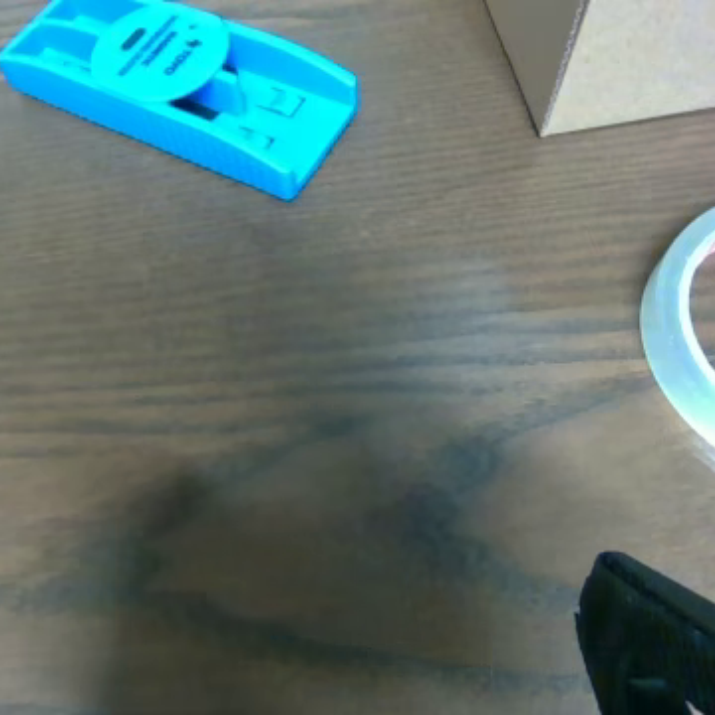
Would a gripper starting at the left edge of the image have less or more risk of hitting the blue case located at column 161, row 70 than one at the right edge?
More.
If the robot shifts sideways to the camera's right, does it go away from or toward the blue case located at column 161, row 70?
Away from.
